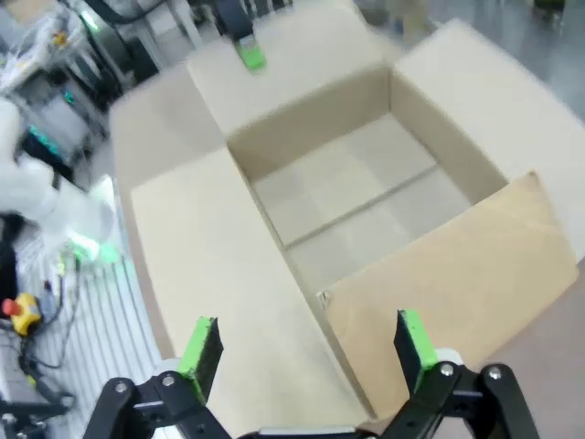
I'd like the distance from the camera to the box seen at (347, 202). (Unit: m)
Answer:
approx. 0.429 meters
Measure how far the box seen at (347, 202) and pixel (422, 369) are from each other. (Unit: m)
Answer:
approx. 0.341 meters
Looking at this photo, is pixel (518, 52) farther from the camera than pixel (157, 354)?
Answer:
yes
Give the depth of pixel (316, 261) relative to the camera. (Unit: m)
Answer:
approx. 0.404 meters
